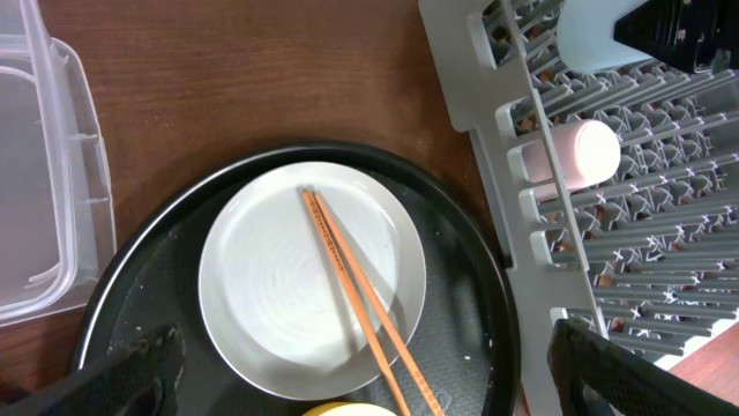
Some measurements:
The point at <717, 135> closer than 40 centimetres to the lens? nope
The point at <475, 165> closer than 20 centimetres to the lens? nope
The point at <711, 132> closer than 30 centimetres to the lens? nope
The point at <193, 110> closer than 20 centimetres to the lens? nope
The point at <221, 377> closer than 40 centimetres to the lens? yep
